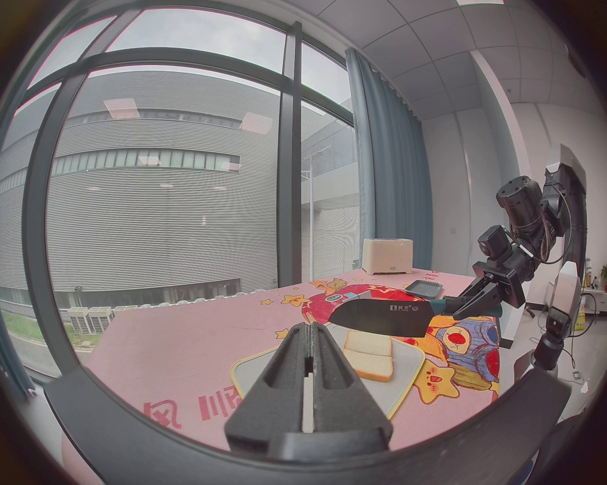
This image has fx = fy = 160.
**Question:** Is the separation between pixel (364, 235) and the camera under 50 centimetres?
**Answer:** Nope

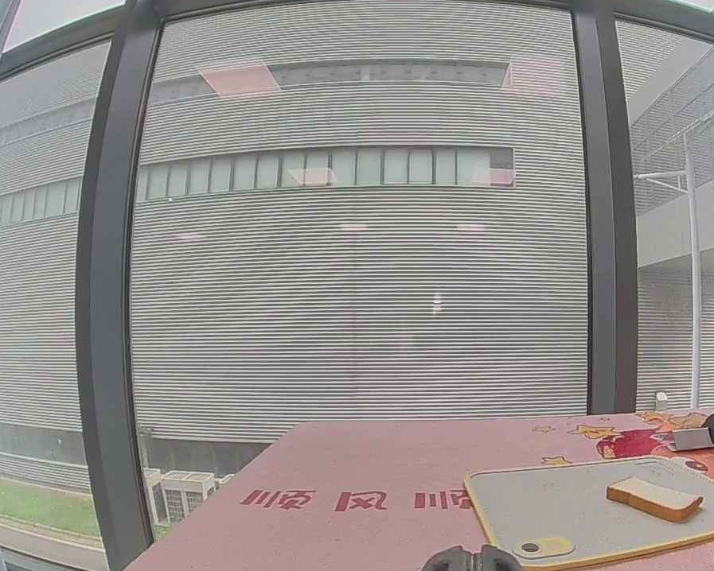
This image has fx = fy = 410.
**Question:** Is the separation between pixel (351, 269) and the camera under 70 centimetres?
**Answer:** Nope

